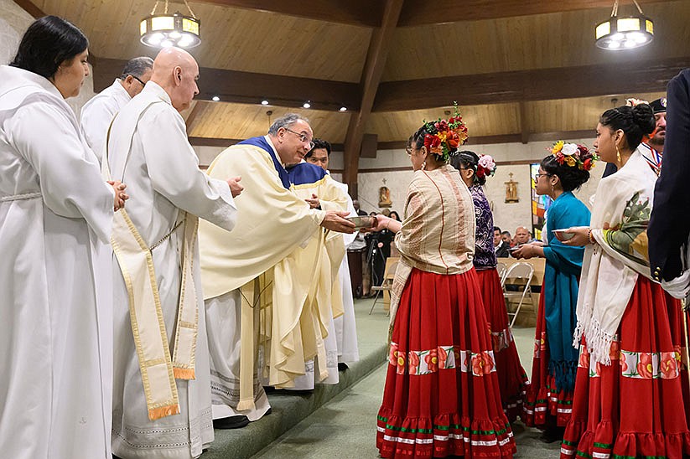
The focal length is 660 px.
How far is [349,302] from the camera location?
15.7ft

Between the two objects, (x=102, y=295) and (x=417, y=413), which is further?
(x=417, y=413)

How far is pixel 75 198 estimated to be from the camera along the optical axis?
1982 millimetres

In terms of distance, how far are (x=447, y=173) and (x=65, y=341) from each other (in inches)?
75.4

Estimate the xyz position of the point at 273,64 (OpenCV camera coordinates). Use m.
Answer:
(-1.15, -2.65, 10.64)

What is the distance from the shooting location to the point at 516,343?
6758 mm

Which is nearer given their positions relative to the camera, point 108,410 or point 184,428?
point 108,410

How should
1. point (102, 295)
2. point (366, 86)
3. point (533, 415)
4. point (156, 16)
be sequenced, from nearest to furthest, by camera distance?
point (102, 295) < point (533, 415) < point (156, 16) < point (366, 86)

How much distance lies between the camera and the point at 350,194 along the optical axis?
13.0 meters

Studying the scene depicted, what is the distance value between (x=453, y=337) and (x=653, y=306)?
887 millimetres

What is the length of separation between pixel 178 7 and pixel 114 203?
691 centimetres

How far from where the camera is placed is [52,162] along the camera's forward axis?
1.96 metres

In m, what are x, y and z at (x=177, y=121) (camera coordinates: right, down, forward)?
(-0.66, -0.43, 2.61)

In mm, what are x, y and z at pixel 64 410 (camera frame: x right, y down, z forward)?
(-858, 552, 2020)

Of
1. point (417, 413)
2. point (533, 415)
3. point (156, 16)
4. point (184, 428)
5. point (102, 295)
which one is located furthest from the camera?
point (156, 16)

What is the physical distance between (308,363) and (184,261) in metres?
1.44

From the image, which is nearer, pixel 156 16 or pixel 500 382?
pixel 500 382

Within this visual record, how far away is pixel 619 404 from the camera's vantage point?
2.66 m

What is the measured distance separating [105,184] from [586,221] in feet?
8.21

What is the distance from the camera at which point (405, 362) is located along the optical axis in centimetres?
313

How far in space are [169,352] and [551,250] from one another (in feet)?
6.65

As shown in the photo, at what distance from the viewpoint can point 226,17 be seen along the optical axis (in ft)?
30.1

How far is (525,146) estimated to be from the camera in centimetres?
1328
